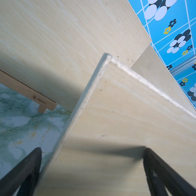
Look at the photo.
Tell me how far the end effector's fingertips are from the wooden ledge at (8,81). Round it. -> 0.24 m
